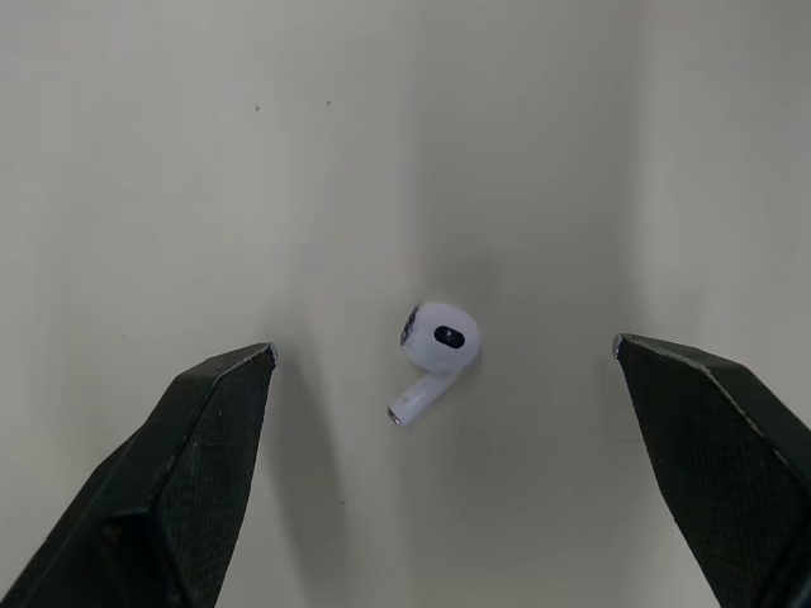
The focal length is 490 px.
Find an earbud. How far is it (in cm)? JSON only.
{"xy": [440, 338], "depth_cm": 10.6}
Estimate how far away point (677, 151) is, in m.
0.108
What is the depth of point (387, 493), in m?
0.122
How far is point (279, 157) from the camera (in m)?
0.102
